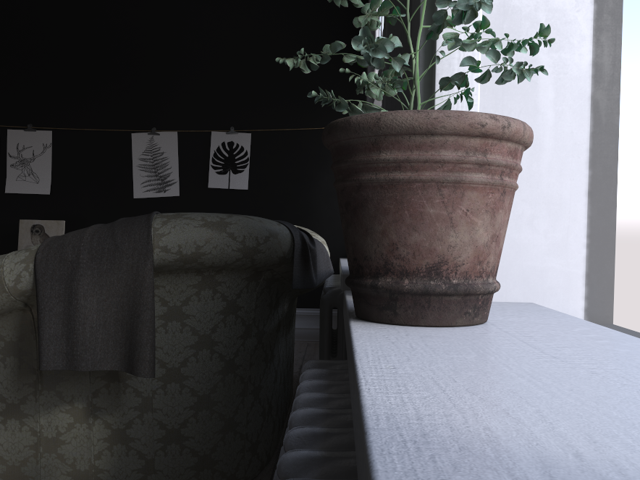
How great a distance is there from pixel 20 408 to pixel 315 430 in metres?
2.03

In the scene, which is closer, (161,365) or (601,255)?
(601,255)

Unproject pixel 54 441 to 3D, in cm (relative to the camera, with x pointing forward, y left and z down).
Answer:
(242, 100, 76)

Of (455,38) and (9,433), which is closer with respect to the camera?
(455,38)

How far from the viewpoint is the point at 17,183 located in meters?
6.57

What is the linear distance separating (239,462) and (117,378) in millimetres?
624

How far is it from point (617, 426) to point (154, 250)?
1.91 meters

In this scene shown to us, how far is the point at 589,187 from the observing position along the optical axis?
151cm

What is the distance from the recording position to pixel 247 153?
6.50m

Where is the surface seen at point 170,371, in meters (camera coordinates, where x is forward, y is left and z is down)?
(2.44, 0.57, 0.50)

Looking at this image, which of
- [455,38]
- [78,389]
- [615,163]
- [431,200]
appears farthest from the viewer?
[78,389]

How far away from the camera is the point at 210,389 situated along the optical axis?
2.51 m

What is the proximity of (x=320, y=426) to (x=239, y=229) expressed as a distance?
159 centimetres

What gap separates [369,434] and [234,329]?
7.08ft

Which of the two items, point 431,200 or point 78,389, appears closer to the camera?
point 431,200

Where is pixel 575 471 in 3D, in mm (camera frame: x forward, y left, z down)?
(399, -161, 146)

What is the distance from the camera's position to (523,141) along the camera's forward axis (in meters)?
1.05

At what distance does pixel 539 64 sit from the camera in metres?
1.51

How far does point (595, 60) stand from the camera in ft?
4.94

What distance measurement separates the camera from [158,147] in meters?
6.54

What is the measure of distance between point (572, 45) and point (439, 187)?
750mm

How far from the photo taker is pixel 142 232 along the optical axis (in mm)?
2225

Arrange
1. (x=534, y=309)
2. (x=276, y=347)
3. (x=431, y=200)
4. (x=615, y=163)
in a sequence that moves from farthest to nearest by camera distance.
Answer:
(x=276, y=347) → (x=615, y=163) → (x=534, y=309) → (x=431, y=200)
